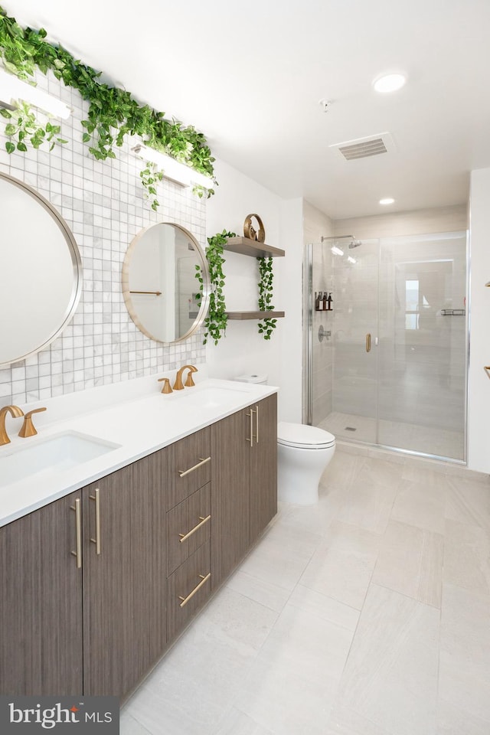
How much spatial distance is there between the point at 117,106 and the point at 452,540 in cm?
290

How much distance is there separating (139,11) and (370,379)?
337 centimetres

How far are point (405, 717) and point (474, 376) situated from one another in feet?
7.90

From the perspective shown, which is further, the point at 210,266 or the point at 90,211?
the point at 210,266

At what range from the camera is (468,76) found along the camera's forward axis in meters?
1.72

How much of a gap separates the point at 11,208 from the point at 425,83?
1.89 metres

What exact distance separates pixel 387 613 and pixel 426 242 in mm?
3015

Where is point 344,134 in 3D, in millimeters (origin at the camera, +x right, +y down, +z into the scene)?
(591, -1390, 2262)

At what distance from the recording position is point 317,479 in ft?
8.48

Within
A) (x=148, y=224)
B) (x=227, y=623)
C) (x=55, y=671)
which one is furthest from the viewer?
(x=148, y=224)

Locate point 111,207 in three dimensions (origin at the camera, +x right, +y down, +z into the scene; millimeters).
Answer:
(-632, -759, 1795)

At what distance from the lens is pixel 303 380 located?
369cm

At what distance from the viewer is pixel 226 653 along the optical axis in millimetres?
1482

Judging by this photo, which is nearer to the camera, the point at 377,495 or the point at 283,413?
the point at 377,495

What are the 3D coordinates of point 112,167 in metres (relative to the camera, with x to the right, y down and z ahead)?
(-0.63, -0.94, 1.79)

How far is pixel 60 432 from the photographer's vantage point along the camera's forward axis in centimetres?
146

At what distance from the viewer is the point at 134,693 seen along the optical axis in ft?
4.35

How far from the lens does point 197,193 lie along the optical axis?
2328 millimetres

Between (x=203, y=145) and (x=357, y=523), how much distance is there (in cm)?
257

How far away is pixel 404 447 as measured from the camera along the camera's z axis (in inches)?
139

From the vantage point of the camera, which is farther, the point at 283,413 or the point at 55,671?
the point at 283,413

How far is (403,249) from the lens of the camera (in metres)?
3.58

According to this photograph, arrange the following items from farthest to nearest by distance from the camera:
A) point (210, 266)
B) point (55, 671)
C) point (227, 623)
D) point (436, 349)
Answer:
point (436, 349) → point (210, 266) → point (227, 623) → point (55, 671)
